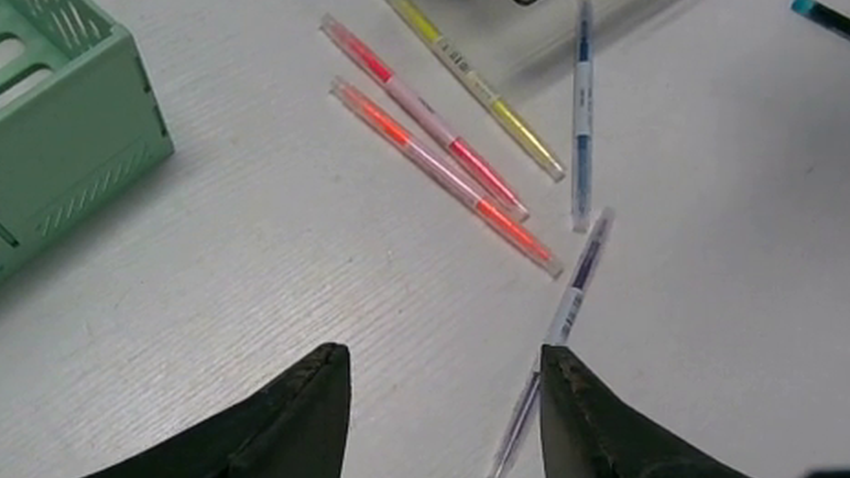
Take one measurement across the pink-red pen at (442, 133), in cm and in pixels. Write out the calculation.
Physical size ≈ 15.5 cm
Edge pixels: (323, 17), (526, 215)
Size in the image = √((526 − 323)² + (215 − 17)²) = 284 px
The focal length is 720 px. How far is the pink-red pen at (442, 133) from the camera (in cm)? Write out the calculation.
Depth = focal length × physical size / size in the image = 720 × 15.5 / 284 = 39.3 cm
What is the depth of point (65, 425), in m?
0.302
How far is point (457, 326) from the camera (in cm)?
34.9
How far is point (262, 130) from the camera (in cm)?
36.4
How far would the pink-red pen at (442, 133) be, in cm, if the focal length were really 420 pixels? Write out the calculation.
Depth = focal length × physical size / size in the image = 420 × 15.5 / 284 = 22.9 cm
